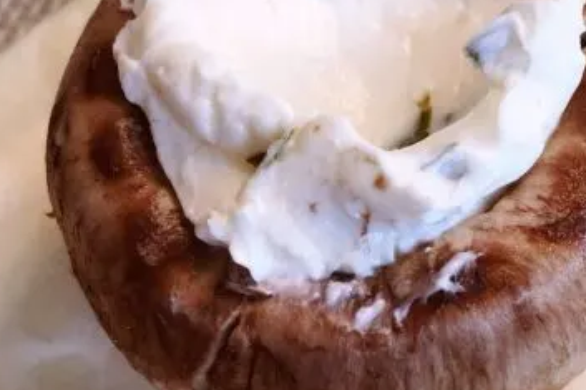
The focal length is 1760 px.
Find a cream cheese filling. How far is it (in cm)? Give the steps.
Pixel: (341, 87)
Endpoints: (125, 90), (576, 83)
Span in the image = √((576 - 125)² + (90 - 83)²) = 451 px
Real span ≈ 3.7 cm
Distance = focal length × real span / span in the image = 1760 × 3.7 / 451 = 14.4 cm
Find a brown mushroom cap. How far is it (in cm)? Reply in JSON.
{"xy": [415, 321], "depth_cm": 13.9}
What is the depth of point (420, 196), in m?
0.135
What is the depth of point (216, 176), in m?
0.141
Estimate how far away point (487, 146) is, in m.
0.138
